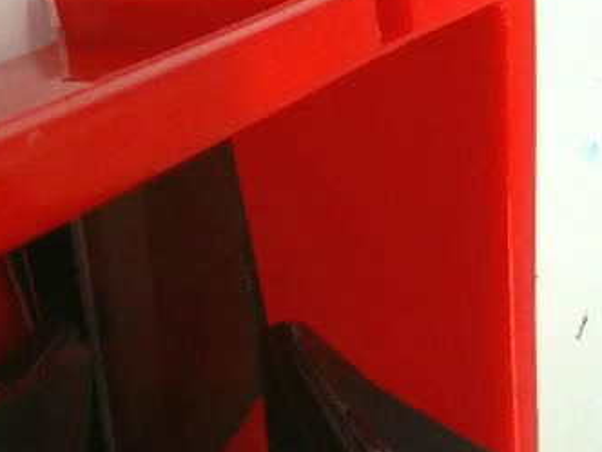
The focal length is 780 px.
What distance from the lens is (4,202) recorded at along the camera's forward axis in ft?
0.222

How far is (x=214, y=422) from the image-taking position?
0.576 ft

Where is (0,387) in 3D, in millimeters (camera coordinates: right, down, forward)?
(-37, 20, 93)

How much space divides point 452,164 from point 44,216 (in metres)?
0.083

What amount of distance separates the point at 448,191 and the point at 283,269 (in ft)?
0.158

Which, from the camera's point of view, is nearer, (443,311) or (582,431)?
(443,311)

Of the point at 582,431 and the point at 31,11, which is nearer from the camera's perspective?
the point at 31,11

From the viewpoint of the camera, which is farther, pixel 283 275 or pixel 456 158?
pixel 283 275

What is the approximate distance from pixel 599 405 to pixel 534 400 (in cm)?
28.6

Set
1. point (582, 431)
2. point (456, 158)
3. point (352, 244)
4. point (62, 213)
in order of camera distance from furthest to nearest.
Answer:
1. point (582, 431)
2. point (352, 244)
3. point (456, 158)
4. point (62, 213)

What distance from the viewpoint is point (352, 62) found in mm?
101

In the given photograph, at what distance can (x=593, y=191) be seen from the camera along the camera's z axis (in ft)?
1.170

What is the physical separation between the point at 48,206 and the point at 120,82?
14mm

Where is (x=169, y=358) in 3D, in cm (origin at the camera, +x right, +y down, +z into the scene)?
(-2.7, 2.7, 15.7)

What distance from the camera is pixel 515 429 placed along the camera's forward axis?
0.516 ft

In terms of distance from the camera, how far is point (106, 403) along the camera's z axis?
14.5 cm

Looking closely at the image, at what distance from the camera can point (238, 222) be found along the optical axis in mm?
171

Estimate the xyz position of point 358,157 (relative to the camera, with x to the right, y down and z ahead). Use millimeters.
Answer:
(10, -13, 148)

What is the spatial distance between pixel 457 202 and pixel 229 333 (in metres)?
0.061

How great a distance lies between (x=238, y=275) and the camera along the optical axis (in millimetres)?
174

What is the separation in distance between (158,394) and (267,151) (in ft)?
0.178

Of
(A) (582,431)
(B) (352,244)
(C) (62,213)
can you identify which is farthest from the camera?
(A) (582,431)

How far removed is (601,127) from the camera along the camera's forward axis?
1.142 feet
